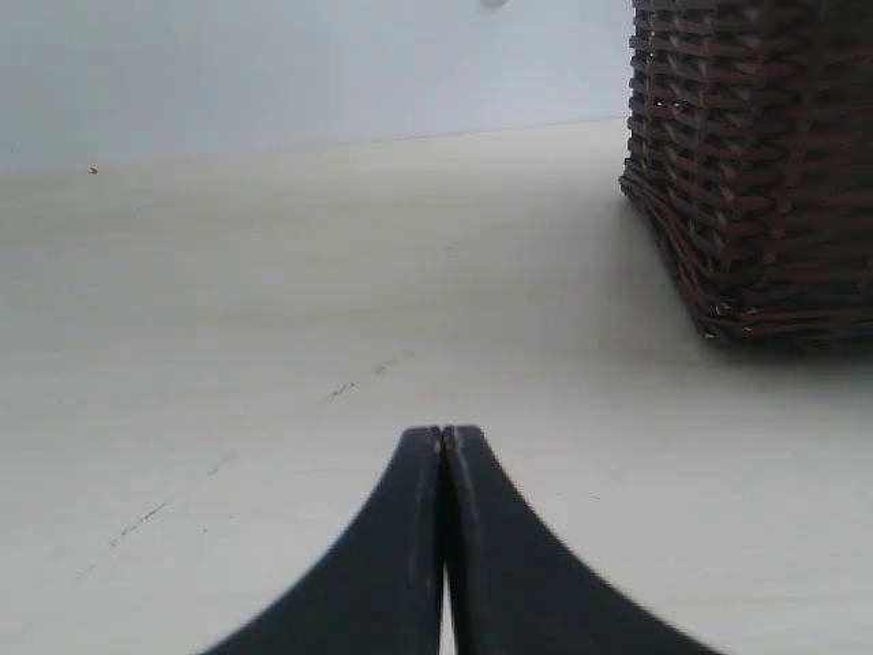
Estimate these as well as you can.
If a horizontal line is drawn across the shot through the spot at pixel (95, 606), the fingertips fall above it.
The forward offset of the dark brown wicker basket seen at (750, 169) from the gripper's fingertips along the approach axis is 251 millimetres.
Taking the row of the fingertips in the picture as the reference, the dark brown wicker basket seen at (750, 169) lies above it.
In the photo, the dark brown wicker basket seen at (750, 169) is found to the right of the gripper.
